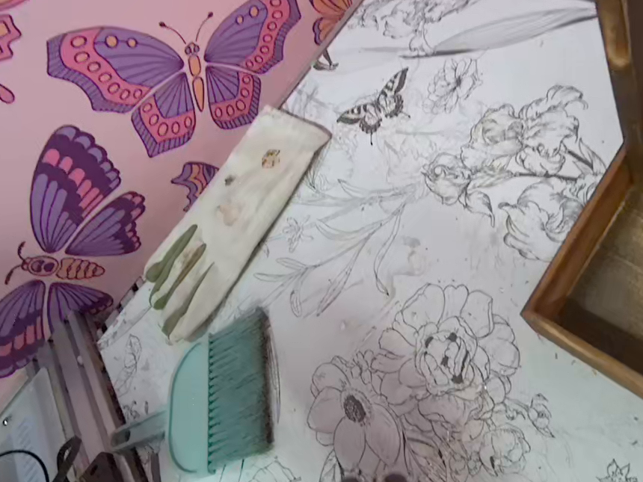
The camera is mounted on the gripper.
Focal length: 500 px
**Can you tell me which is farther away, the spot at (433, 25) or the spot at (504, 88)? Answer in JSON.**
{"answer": "spot at (433, 25)"}

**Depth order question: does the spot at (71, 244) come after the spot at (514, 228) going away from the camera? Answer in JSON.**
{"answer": true}

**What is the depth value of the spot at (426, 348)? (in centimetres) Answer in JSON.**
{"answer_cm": 37.9}

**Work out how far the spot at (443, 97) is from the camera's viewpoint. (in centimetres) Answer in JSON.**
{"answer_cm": 47.2}

